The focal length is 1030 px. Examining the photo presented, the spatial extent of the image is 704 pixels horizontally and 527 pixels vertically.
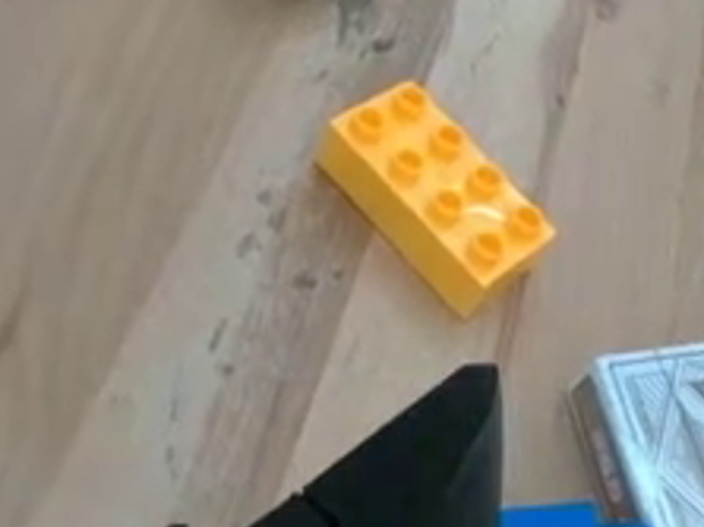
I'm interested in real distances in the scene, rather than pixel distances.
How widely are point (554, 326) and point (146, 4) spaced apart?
0.499 feet

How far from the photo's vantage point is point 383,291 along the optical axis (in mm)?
282

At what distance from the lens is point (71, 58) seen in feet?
0.976

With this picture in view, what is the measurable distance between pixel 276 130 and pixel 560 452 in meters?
0.121

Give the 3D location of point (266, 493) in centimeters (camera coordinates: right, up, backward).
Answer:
(-1.8, -5.3, -24.6)

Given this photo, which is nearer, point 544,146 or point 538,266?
point 538,266

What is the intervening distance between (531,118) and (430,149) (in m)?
0.059

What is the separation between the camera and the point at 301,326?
270 millimetres

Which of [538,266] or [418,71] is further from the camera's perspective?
[418,71]

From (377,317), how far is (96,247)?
0.236ft

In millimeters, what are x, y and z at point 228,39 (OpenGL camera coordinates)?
(-35, 67, -315)

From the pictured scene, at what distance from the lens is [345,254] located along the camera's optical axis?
0.285 m

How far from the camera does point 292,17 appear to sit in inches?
12.81

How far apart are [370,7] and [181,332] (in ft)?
0.438

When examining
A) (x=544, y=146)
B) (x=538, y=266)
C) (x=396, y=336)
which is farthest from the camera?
(x=544, y=146)

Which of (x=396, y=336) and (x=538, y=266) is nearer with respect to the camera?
(x=396, y=336)

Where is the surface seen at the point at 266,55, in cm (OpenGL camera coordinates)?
(-2.4, 6.3, -31.5)

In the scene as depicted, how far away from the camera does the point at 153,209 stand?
278mm

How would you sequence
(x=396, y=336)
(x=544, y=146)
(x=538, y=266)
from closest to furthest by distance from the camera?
(x=396, y=336), (x=538, y=266), (x=544, y=146)

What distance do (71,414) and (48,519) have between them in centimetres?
2.4

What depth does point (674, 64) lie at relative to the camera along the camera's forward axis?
359 mm

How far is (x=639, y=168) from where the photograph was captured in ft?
1.075

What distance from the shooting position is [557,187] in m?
0.315
